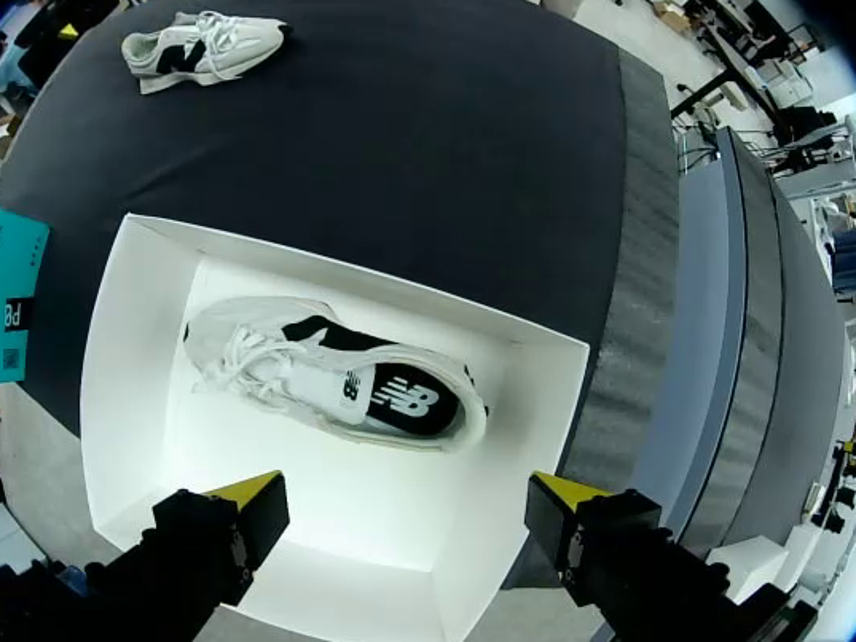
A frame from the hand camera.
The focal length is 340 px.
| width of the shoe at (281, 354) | 3.3 in |
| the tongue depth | 10.2 in |
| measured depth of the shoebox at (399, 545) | 13.7 in |
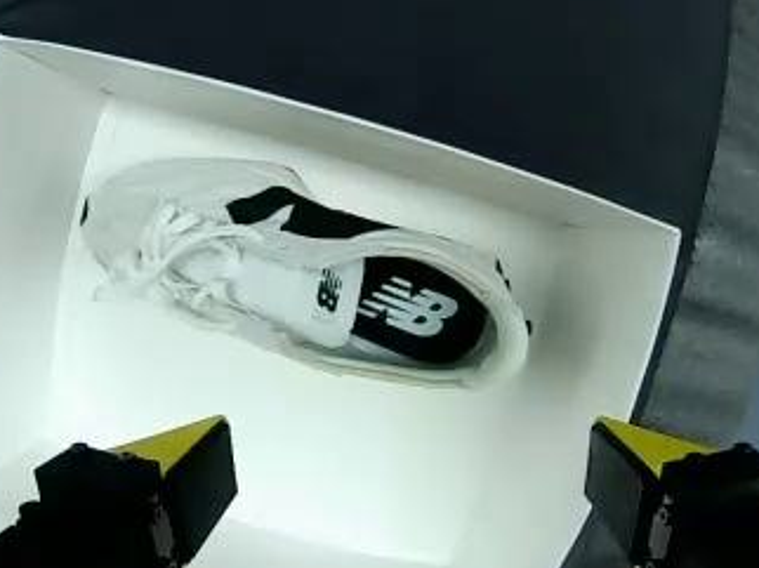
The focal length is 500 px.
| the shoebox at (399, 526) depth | 13.8 in |
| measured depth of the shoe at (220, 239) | 10.1 in |
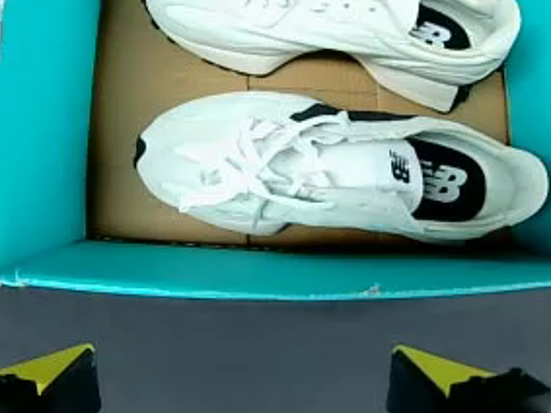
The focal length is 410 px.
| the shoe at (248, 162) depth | 9.8 in |
